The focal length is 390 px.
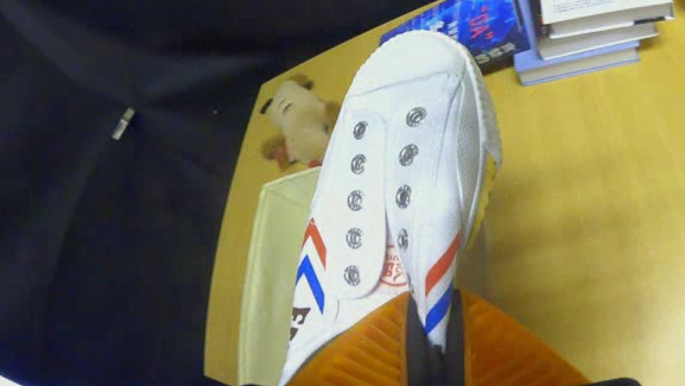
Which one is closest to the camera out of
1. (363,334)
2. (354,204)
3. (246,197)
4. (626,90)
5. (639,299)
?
(363,334)

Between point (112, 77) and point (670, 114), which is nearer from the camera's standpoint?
point (670, 114)

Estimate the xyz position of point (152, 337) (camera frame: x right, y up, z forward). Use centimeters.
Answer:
(-57.9, -49.5, 96.9)

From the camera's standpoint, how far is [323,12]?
31.98 inches

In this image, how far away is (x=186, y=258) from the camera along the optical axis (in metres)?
1.129

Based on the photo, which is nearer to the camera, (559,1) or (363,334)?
(363,334)

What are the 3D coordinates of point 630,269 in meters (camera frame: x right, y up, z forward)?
(0.263, -0.096, 0.290)

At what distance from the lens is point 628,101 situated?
0.355 metres

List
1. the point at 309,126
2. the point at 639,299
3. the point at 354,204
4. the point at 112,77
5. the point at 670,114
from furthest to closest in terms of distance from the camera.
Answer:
the point at 112,77, the point at 309,126, the point at 670,114, the point at 639,299, the point at 354,204

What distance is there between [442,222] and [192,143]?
1202 millimetres

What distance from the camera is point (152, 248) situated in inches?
42.19

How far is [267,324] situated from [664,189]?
0.435 metres

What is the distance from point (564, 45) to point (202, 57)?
3.123ft

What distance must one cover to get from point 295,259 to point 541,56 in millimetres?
413

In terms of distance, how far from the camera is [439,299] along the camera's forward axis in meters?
0.127

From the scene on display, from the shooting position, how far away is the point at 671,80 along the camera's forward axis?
321 millimetres

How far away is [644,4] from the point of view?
282mm

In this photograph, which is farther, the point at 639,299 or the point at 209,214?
the point at 209,214

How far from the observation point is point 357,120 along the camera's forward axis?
0.168m

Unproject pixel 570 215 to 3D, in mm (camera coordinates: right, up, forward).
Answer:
(233, -34, 357)

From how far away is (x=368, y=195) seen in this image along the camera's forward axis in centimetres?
15.6

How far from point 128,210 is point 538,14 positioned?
1.161 metres

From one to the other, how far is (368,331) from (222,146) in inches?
46.06
